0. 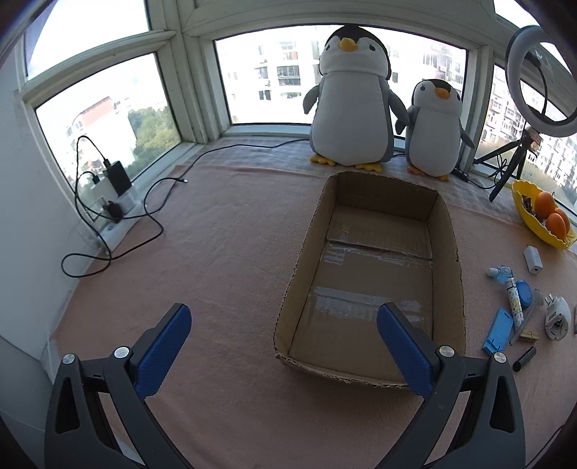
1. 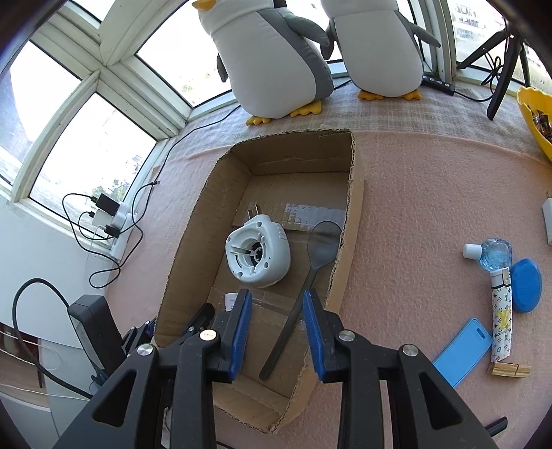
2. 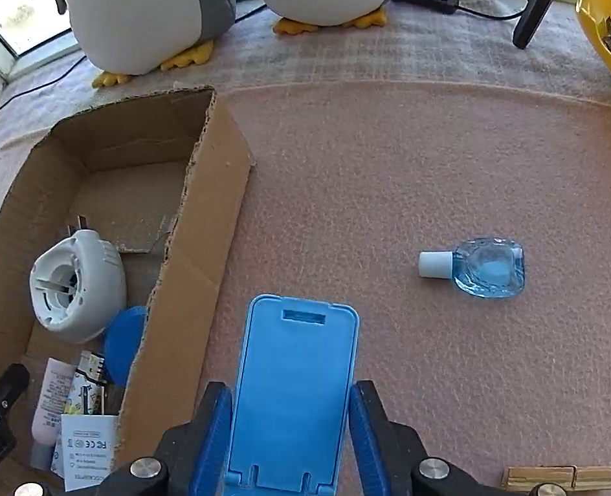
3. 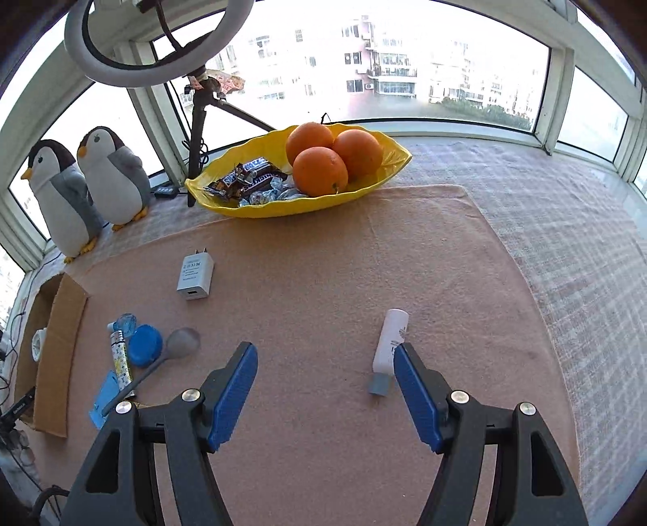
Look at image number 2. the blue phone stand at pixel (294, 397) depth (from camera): 112 millimeters
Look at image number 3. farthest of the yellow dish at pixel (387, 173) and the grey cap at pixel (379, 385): the yellow dish
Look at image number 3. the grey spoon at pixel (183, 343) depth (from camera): 222 millimeters
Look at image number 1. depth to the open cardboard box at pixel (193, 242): 232 millimeters
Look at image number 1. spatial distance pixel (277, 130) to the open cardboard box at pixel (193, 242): 228 millimeters
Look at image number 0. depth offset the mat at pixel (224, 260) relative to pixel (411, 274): 53 millimeters
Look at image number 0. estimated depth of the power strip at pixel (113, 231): 334 millimeters
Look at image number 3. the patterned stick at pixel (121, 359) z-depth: 200 millimeters
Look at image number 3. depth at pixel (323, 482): 145 millimeters
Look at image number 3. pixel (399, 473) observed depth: 142 millimeters
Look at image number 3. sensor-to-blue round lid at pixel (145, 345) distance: 212 millimeters
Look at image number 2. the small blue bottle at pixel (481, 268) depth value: 183 millimeters
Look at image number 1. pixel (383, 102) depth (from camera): 244 millimeters
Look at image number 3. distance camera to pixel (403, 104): 391 millimeters
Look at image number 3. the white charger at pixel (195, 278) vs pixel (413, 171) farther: pixel (413, 171)
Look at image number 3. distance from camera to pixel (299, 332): 219 millimeters
